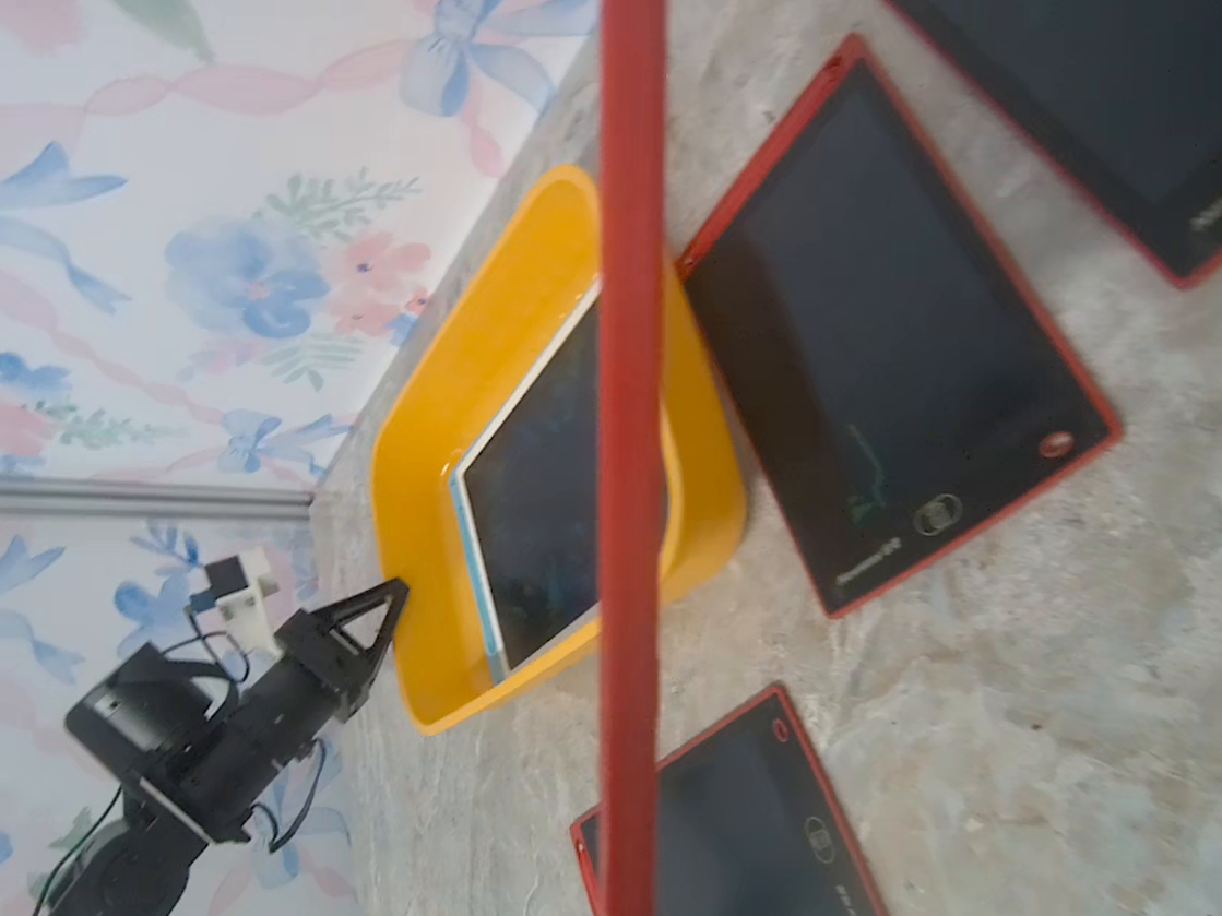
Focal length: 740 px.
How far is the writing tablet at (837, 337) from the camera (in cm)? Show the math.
True size ≈ 14.7 cm
Edge pixels: (735, 406), (990, 234)
Size in pixels = √((990 − 735)² + (406 − 234)²) = 308 px
Depth = focal length × true size / size in pixels = 740 × 14.7 / 308 = 35.3 cm
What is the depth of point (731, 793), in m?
0.422
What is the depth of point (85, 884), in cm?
46.4
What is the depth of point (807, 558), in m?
0.380
